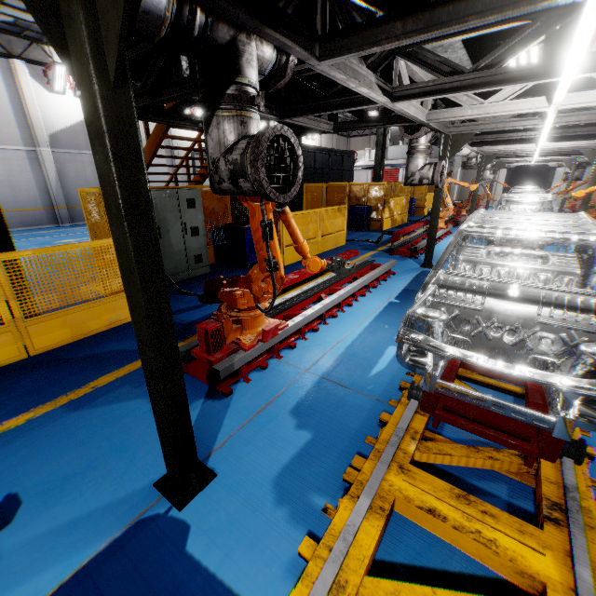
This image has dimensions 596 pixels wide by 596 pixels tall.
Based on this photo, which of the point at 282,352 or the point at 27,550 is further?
the point at 282,352

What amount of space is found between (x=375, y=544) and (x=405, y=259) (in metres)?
8.62

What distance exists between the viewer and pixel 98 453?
9.13 ft

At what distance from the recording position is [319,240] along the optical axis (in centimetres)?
1023

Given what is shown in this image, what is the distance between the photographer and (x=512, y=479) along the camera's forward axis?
2.51 meters

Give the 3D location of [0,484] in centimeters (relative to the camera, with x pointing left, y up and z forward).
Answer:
(249, -157, 250)

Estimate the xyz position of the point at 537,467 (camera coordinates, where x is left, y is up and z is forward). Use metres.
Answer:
(-1.96, -1.38, 2.44)

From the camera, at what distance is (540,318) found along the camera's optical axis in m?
2.85

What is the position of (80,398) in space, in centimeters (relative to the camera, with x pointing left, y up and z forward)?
(255, -117, 350)

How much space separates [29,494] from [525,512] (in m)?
3.90

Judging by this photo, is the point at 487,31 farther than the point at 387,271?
No

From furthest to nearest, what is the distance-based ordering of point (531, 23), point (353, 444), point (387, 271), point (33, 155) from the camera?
point (33, 155) → point (387, 271) → point (531, 23) → point (353, 444)

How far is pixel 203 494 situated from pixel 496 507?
85.6 inches

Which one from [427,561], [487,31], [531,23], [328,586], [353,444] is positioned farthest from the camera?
[487,31]

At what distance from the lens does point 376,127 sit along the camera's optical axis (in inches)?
250

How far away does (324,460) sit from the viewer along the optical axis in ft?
8.82

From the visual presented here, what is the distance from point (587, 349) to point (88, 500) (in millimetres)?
4154

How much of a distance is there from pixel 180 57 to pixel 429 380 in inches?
185

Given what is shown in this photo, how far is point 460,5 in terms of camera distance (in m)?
2.16

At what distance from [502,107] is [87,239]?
15.3 m

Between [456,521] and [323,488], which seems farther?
[323,488]

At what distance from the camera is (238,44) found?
226 cm

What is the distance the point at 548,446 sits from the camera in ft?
7.75
